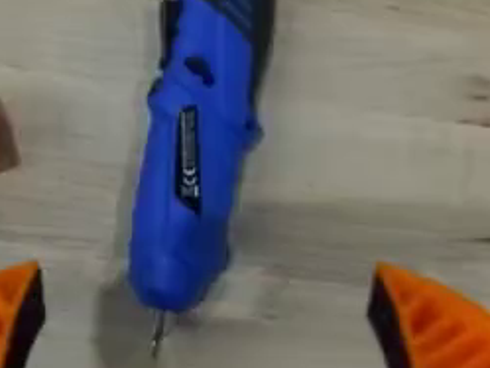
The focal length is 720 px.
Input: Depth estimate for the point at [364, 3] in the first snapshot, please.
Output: Its depth is about 395 millimeters.
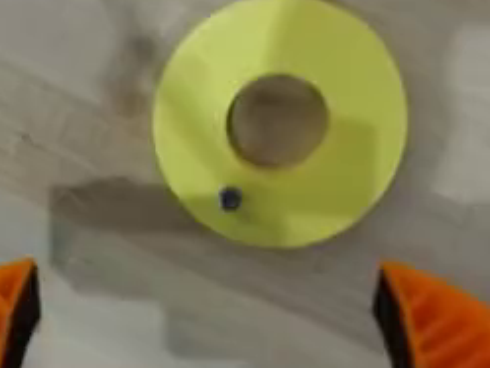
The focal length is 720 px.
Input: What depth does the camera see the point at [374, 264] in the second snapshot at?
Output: About 285 millimeters.
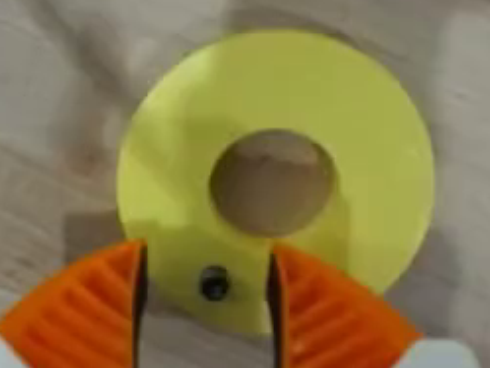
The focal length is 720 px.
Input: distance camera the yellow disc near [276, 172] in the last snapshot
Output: The camera is 217 millimeters from the yellow disc near [276, 172] in the last snapshot.
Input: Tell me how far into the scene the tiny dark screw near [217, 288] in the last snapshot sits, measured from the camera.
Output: 212 millimeters, roughly.
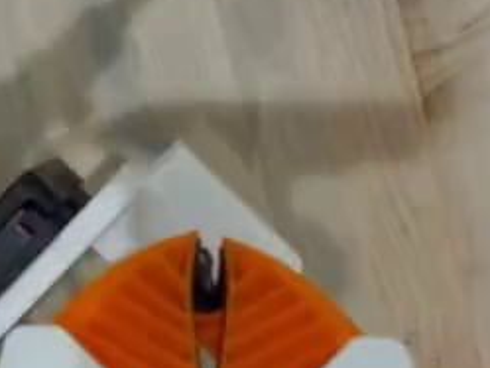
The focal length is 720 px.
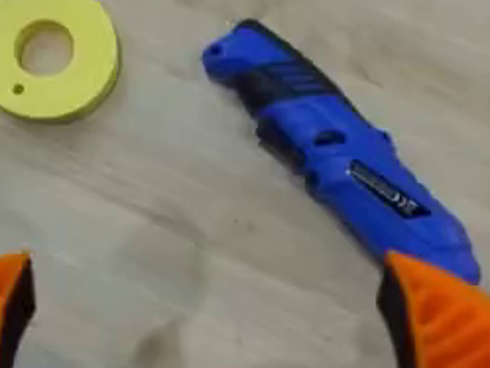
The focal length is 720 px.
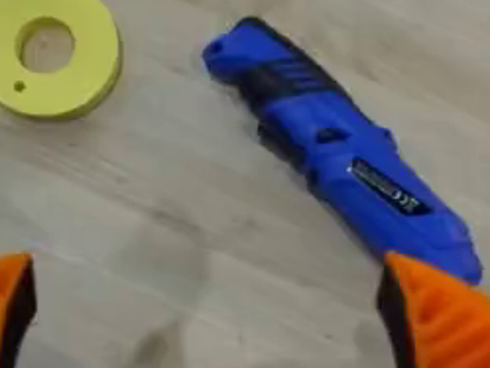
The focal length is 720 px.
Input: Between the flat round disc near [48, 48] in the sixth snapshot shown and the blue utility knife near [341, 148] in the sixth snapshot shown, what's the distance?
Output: Around 192 millimeters, point to point.
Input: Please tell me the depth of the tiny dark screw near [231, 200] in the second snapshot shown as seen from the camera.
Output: Roughly 262 millimeters from the viewpoint.
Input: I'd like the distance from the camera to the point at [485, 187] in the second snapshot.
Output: The camera is 278 millimeters from the point at [485, 187] in the second snapshot.
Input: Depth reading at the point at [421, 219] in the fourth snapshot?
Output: Estimated at 397 millimeters.
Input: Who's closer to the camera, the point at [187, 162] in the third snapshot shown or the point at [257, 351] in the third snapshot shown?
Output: the point at [187, 162] in the third snapshot shown
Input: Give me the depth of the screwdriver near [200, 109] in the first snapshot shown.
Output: Looks like 340 millimeters.
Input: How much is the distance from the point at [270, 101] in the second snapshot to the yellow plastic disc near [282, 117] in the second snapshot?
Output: Estimated: 7 millimeters.
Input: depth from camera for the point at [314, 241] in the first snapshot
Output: I'd say 381 millimeters.
